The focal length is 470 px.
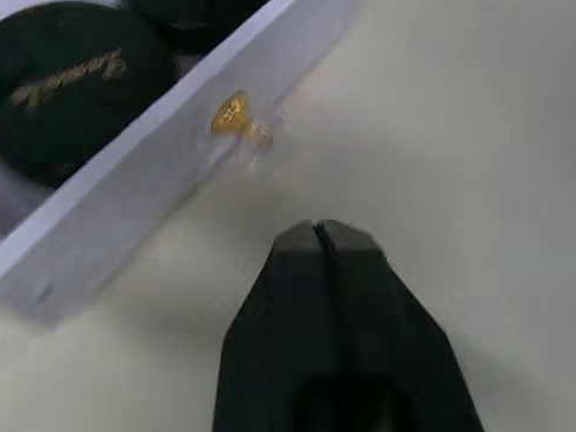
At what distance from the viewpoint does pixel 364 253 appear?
0.247 feet

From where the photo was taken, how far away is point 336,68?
0.631ft

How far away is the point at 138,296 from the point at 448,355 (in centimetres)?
10.6

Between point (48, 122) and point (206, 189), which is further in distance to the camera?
point (206, 189)

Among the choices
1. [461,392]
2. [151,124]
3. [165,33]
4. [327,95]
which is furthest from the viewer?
[327,95]

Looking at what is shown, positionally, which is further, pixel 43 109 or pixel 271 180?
pixel 271 180

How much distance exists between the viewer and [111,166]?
9.4cm

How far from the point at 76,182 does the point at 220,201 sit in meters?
0.07

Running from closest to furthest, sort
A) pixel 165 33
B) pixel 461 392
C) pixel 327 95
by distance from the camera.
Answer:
pixel 461 392
pixel 165 33
pixel 327 95

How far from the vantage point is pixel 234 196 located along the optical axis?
0.16 metres

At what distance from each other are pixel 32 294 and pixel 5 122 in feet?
0.14

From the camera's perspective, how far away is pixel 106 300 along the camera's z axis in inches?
5.64

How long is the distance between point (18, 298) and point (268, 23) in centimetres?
9.1

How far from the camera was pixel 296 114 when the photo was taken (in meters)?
0.18

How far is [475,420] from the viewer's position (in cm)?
5.9

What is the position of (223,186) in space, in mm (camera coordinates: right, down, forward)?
(-23, -10, 164)

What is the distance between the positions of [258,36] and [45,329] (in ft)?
0.34

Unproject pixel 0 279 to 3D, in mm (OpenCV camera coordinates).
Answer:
(-56, 12, 89)

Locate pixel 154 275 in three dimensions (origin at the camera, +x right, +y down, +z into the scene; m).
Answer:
(-0.042, 0.019, 0.148)

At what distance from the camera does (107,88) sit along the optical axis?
0.393ft

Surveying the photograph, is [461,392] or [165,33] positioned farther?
[165,33]

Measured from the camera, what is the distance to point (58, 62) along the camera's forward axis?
120 mm
